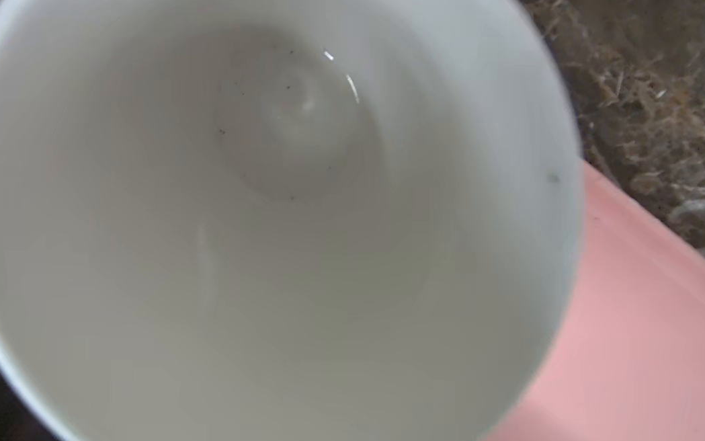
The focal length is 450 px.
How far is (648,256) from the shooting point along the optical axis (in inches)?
7.03

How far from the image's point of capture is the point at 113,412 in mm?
67

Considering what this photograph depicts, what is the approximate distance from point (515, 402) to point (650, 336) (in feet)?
0.497

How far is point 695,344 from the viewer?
0.638ft

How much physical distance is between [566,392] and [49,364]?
0.619ft

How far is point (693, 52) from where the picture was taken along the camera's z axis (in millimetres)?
163

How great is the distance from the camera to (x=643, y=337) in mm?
193

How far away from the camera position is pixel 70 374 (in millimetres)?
65

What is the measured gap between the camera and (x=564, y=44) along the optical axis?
0.521 feet

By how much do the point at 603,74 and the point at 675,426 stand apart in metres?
0.130

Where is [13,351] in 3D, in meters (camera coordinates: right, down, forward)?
(-0.049, 0.018, 0.059)

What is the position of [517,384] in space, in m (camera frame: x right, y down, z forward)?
(0.021, 0.020, 0.067)

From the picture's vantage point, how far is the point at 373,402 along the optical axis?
0.255 feet

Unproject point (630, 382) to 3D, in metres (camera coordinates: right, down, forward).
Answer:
(0.100, 0.055, 0.199)

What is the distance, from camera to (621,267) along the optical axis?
18.1 centimetres

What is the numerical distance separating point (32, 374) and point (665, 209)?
0.194 meters
